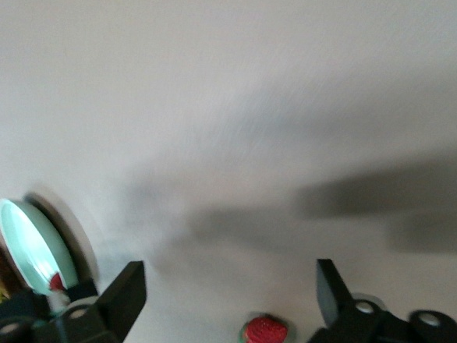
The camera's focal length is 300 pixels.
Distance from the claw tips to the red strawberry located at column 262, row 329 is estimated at 4 in.
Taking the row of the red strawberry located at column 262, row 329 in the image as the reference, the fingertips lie above it.
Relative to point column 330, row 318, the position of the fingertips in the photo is higher.
